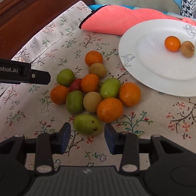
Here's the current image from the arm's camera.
Q1. Camera distance of the floral cushion at x=185, y=116 (mm)?
A1. Roughly 168 millimetres from the viewpoint.

Q2. Camera distance of the brown fruit at x=187, y=48 (mm)?
A2. Roughly 202 millimetres from the viewpoint.

Q3. Camera distance of the white plate at x=166, y=81 (mm)?
A3. Roughly 195 millimetres from the viewpoint.

Q4. Camera distance of the big orange at x=109, y=110 (mm)?
A4. Roughly 177 millimetres from the viewpoint.

Q5. Camera distance of the pink cloth at x=127, y=19 (mm)?
A5. Roughly 293 millimetres from the viewpoint.

Q6. Camera distance of the small orange at x=172, y=44 (mm)?
A6. Roughly 215 millimetres from the viewpoint.

Q7. Guess how far the surface at x=121, y=29 is from the lens. Report lengths in mm.
A7. It's roughly 293 millimetres from the lens.

